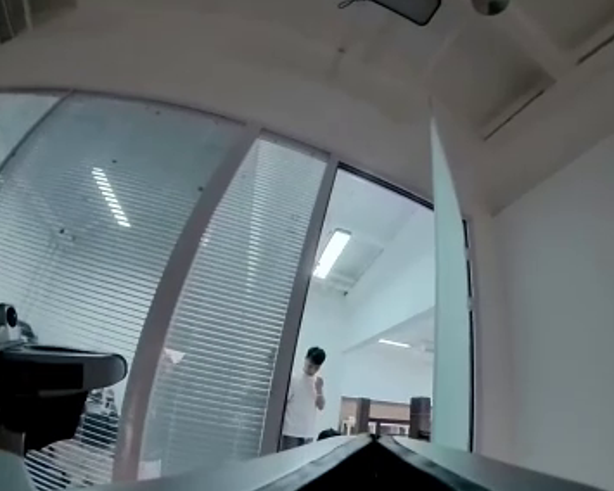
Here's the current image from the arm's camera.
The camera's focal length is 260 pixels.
Is the spot at 204,296 farther from the camera than the spot at 454,87, or is it the other way around?
=> spot at 454,87
Work out which of the spot at 251,427 and the spot at 196,225 is closer to the camera.
=> spot at 251,427
Depth difference? the spot at 301,133 vs. the spot at 564,393. Answer in inches. Just the number.
=> 32.2
How far does the camera sit from the spot at 227,120? Answer in inches. Just the number.
=> 55.0
